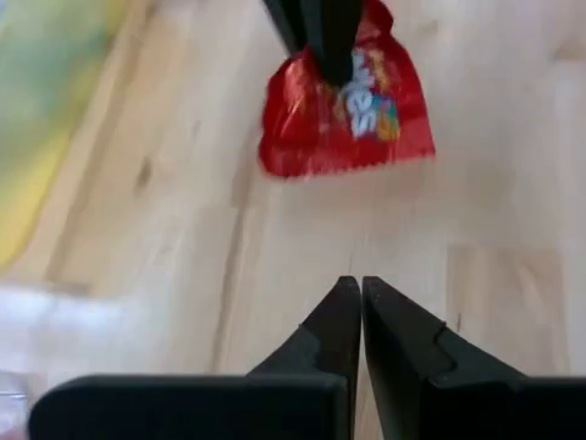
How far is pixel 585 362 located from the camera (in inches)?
5.15

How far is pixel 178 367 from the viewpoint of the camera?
185 millimetres

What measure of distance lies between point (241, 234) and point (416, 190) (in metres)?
0.088

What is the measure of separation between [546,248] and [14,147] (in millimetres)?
281

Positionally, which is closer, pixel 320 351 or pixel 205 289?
pixel 320 351

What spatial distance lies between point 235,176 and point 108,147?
0.323 feet

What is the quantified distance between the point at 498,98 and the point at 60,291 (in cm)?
24.9

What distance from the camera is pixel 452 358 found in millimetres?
60

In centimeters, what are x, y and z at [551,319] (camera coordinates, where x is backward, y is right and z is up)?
(-13.9, 9.7, -3.7)

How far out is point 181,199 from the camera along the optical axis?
22.2cm

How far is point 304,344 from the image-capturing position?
67 millimetres

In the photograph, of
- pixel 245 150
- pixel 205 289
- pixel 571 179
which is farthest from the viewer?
pixel 245 150

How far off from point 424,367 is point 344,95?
0.115 metres

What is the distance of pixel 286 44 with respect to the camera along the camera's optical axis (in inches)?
6.19

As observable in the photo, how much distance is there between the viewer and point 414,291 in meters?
0.161

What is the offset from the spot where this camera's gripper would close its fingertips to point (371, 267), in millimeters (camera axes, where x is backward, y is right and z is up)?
(-63, 16, -1)

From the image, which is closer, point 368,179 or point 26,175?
point 368,179

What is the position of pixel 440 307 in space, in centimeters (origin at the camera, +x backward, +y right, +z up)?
(-15.5, 5.9, -3.5)

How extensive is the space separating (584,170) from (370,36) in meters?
0.104

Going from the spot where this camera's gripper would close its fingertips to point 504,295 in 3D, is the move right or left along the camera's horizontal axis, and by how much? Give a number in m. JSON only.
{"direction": "right", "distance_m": 0.064}

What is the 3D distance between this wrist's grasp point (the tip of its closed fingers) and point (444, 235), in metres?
0.074

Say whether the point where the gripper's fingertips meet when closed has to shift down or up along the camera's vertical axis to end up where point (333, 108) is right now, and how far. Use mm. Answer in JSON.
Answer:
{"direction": "up", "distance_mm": 63}

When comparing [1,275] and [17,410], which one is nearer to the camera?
[17,410]

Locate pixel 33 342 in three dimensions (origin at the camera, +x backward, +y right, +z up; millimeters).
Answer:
(-219, -137, -65)

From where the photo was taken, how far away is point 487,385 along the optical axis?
0.039 metres

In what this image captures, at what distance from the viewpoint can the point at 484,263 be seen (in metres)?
0.155

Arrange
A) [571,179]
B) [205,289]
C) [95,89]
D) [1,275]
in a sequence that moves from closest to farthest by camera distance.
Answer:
1. [571,179]
2. [205,289]
3. [1,275]
4. [95,89]
